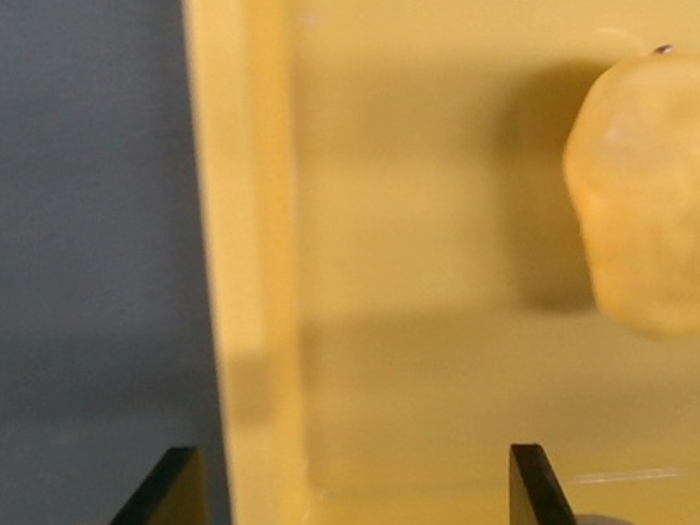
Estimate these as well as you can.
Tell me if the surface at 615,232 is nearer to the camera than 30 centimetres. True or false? true
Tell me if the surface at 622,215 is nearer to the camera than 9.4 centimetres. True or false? false
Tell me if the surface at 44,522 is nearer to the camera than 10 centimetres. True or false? false
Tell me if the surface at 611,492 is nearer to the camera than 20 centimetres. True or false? false
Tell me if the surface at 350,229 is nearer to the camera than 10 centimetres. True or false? false
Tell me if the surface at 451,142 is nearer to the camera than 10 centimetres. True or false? false
